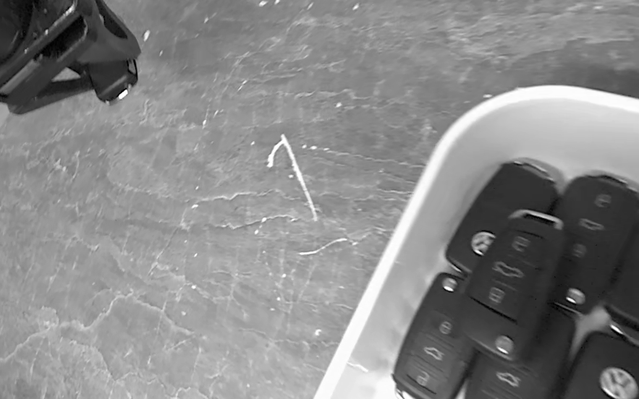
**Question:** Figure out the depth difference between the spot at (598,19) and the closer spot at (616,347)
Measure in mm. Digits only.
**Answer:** 64

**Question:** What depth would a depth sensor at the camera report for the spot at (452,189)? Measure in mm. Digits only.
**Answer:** 277

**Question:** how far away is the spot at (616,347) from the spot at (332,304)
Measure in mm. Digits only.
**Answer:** 141

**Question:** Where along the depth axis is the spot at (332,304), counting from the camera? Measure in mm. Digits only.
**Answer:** 316

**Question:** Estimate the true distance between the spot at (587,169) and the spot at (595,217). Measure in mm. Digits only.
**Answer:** 29

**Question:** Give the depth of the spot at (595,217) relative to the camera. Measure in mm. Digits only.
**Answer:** 269

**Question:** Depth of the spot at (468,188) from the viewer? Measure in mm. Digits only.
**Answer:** 290

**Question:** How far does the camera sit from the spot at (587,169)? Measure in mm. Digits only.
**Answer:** 285

